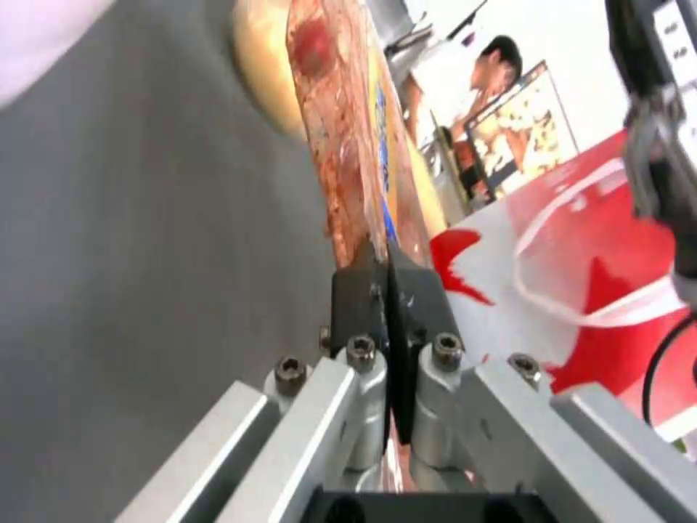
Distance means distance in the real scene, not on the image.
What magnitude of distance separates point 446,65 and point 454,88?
109mm

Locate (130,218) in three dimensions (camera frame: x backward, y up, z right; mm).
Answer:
(-146, 14, -89)

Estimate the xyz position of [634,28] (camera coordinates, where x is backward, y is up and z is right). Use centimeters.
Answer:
(-18.2, 9.3, 15.2)

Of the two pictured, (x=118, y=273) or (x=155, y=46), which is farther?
(x=155, y=46)

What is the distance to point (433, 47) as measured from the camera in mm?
1999

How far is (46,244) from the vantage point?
0.117 m

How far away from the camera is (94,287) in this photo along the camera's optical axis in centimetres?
12.5

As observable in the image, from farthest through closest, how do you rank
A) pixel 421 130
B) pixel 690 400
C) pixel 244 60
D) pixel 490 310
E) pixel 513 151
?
pixel 421 130, pixel 513 151, pixel 490 310, pixel 690 400, pixel 244 60

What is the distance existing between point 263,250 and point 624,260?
331 mm

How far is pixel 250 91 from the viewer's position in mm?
264

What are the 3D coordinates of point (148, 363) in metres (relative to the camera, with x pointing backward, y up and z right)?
(-0.132, -0.028, -0.074)

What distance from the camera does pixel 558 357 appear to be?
1.164 ft

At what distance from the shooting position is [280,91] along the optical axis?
0.249 m

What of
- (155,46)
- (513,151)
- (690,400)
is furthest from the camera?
(513,151)

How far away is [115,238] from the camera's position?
138mm

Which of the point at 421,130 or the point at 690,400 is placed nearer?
the point at 690,400

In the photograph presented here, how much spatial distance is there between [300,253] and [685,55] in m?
0.223

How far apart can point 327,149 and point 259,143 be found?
11.7 centimetres

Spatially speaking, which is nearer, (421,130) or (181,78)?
(181,78)

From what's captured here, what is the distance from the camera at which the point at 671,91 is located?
0.569 ft

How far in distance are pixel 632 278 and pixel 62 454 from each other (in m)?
0.409

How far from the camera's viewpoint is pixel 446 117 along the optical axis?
1.975m

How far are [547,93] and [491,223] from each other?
1264 mm
